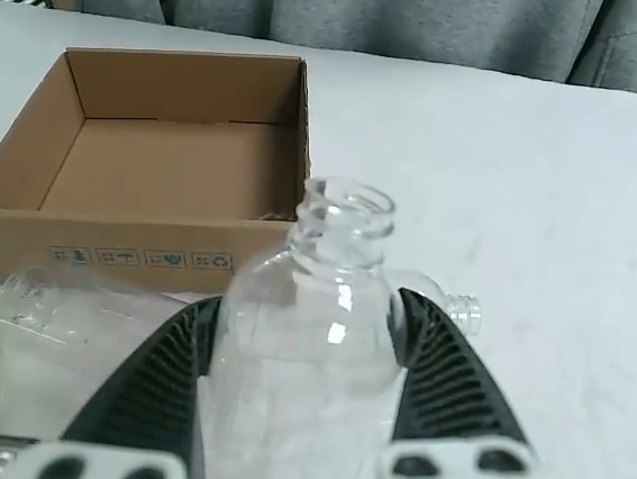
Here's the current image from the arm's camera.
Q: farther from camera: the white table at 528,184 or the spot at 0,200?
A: white table at 528,184
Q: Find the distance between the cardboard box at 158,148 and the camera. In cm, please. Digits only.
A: 33.7
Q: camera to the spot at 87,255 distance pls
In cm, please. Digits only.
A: 23.9
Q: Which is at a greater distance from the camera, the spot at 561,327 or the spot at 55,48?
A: spot at 55,48
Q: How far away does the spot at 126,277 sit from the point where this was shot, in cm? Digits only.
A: 24.9
